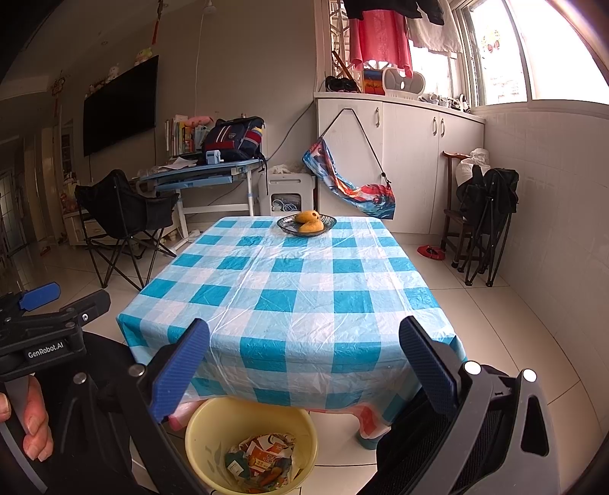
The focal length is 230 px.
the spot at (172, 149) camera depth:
1.4 meters
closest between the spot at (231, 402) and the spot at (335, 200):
The spot at (231, 402)
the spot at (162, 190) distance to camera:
1.3 meters
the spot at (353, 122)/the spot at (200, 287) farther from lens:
The spot at (353, 122)
